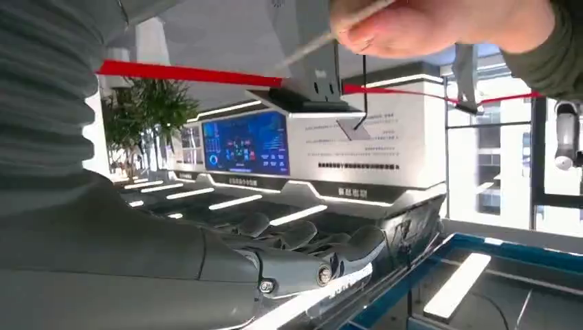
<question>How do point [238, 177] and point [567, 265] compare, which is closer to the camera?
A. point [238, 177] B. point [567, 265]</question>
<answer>B. point [567, 265]</answer>
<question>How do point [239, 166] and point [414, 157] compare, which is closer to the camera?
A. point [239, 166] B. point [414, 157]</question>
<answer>B. point [414, 157]</answer>
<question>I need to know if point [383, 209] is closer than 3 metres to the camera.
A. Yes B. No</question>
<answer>B. No</answer>
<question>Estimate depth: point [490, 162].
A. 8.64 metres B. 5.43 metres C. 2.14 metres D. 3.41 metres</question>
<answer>B. 5.43 metres</answer>
